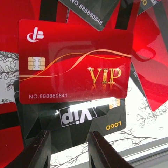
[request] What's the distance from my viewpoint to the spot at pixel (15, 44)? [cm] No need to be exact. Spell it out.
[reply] nine centimetres
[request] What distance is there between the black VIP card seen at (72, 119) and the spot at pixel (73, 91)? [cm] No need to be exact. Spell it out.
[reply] two centimetres
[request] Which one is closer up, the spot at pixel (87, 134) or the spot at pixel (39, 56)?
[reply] the spot at pixel (39, 56)
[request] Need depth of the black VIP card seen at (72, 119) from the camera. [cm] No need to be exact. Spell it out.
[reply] twelve centimetres
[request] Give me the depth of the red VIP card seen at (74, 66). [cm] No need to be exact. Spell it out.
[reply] eleven centimetres
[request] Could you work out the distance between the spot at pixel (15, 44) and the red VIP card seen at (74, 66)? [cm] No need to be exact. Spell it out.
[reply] four centimetres
